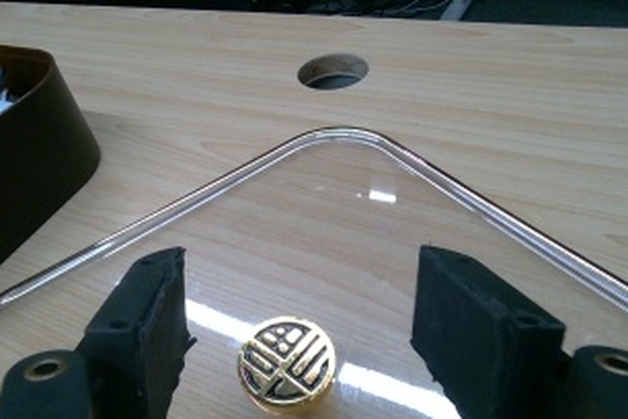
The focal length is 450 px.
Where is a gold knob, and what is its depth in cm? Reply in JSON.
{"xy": [286, 364], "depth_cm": 14.7}
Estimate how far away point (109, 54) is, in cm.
40.2
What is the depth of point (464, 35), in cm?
32.0
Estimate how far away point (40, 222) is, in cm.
25.8
